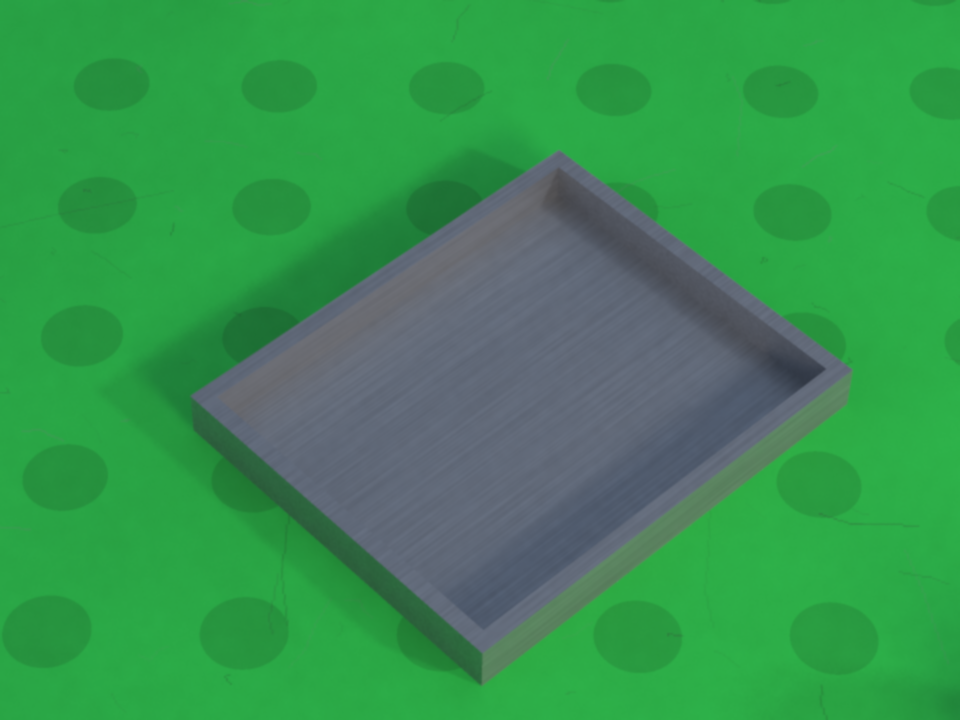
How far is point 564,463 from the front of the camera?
0.791 meters

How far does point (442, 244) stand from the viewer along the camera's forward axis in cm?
82.8

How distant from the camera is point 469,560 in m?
0.769

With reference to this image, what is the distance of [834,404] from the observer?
80.4cm

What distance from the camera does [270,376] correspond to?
803 mm

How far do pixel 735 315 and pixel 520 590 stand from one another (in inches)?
4.36

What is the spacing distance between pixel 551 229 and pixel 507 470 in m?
0.091

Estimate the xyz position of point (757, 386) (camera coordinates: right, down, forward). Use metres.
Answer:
(0.077, 0.007, 0.810)

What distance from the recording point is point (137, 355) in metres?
0.818

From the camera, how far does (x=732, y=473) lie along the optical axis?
0.781 meters

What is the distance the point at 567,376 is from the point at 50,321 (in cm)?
14.8

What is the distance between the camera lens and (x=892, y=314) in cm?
83.2

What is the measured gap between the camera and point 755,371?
0.813m

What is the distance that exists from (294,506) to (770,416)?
131 millimetres

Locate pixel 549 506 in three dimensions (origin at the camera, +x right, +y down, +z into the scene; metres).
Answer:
(0.019, 0.039, 0.781)

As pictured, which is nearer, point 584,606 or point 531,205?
point 584,606

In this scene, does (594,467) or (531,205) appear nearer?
(594,467)

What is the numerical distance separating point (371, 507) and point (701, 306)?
0.118 meters

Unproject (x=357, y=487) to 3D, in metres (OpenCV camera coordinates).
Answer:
(-0.033, 0.034, 0.784)

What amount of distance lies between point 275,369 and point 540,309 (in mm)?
79
